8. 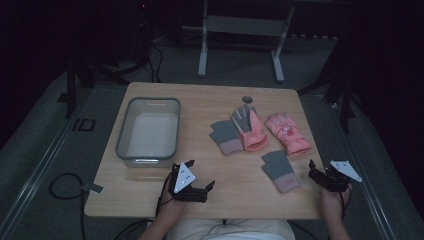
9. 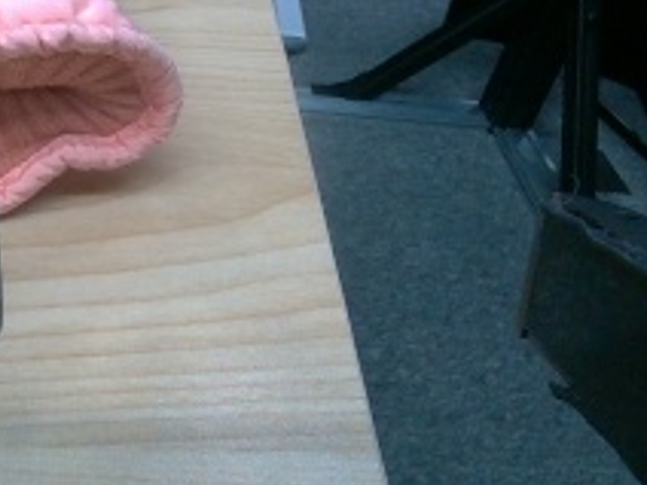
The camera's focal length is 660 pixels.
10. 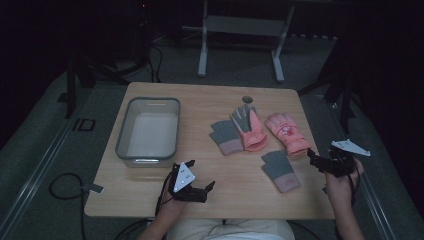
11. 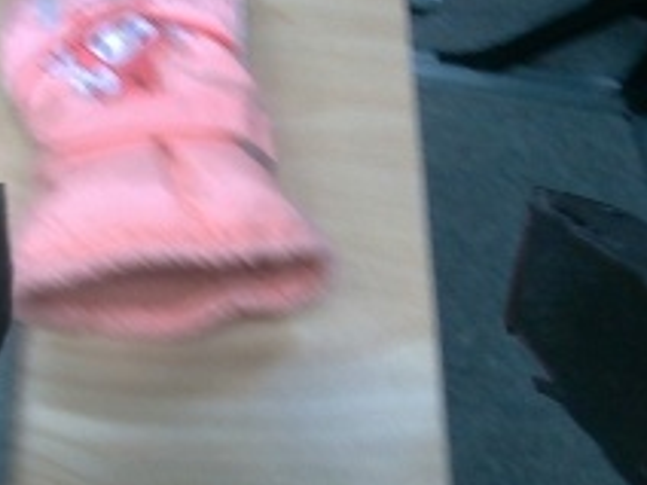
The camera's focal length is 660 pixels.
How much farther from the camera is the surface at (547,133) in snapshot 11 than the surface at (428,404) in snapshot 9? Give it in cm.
36.5 centimeters.
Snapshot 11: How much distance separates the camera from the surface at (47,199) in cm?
Approx. 17.9 centimeters.
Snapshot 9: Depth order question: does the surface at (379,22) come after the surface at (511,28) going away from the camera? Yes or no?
Yes.
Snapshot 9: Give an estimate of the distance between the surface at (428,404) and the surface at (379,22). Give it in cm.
Approx. 100.2 centimeters.
